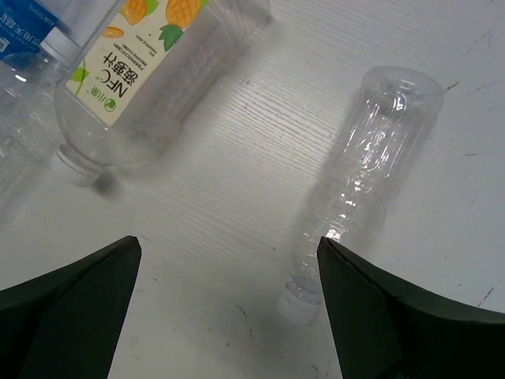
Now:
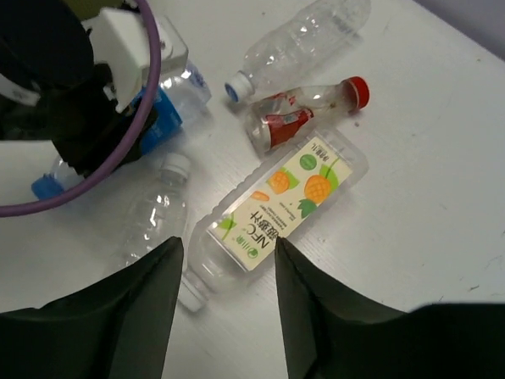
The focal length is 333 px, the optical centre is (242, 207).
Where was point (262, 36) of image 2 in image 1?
out of view
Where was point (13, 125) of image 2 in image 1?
out of view
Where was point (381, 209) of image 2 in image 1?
[313, 19]
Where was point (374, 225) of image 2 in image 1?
[306, 44]
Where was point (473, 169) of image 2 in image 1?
out of view
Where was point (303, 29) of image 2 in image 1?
out of view
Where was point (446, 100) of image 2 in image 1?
out of view
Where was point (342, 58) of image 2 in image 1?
out of view
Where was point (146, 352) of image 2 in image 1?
on the gripper
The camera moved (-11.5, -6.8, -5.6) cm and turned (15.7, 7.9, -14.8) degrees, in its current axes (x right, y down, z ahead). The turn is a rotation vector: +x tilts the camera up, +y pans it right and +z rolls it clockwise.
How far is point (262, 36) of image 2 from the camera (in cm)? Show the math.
Same point in image 1: out of view, so can't triangulate
Estimated depth: about 45.1 cm
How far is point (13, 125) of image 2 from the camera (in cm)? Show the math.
Same point in image 1: out of view, so can't triangulate
Estimated depth: about 21.4 cm
